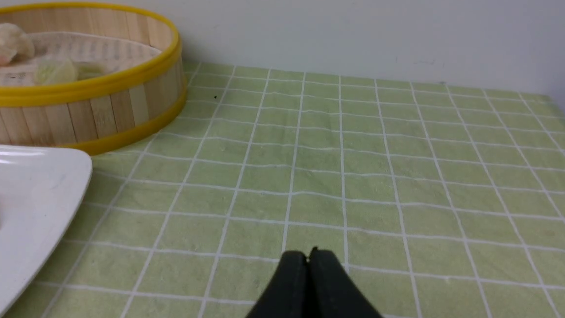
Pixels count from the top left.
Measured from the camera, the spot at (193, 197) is 366 millimetres away.
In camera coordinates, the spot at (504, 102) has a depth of 564 millimetres.
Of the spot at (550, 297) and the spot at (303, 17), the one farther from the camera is the spot at (303, 17).
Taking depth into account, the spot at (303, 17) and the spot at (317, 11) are 20 millimetres apart.
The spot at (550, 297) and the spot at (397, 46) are 365 millimetres apart.
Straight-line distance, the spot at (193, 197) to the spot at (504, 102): 419 millimetres.
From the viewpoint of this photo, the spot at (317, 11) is 558 millimetres away.
